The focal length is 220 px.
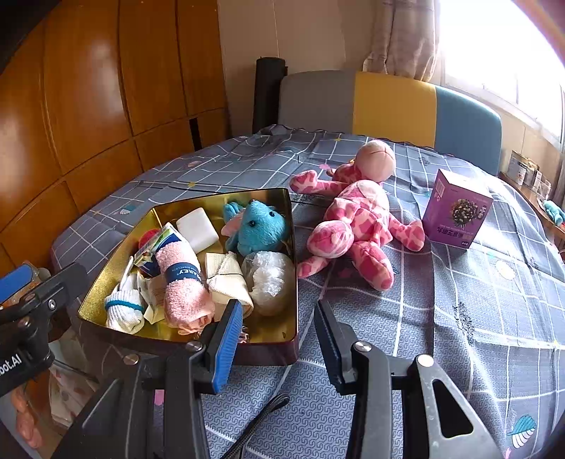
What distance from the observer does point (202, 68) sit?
919 millimetres

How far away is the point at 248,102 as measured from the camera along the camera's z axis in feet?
3.885

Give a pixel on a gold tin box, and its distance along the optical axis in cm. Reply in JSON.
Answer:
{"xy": [117, 261], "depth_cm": 27.5}

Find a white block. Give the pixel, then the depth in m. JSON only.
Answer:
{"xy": [198, 230], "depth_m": 0.327}

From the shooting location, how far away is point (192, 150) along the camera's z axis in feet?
3.681

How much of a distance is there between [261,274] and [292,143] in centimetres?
66.4

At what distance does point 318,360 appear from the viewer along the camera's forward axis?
19.1cm

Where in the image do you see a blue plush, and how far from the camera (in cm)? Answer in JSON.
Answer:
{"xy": [260, 228], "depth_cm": 27.3}

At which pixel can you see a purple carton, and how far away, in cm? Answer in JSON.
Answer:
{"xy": [454, 215], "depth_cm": 26.6}

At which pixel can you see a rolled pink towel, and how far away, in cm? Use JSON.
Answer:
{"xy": [182, 286], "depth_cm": 20.5}

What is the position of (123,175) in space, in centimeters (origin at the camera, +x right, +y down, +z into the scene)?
(-70.2, -32.5, 76.7)

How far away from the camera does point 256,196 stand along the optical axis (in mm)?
371

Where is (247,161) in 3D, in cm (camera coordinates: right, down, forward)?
(-9.8, -27.5, 65.9)

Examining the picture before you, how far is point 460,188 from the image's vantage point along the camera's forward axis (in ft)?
0.769

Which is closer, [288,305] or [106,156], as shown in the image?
[288,305]

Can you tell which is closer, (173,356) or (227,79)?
(173,356)

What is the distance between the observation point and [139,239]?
1.107ft

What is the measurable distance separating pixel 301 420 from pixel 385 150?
0.382 meters

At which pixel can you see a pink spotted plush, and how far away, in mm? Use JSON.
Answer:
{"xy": [357, 219], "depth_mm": 252}

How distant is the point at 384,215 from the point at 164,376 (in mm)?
281

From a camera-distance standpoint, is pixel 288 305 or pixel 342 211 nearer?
pixel 288 305

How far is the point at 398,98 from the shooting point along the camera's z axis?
25.74 inches

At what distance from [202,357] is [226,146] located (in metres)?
0.892
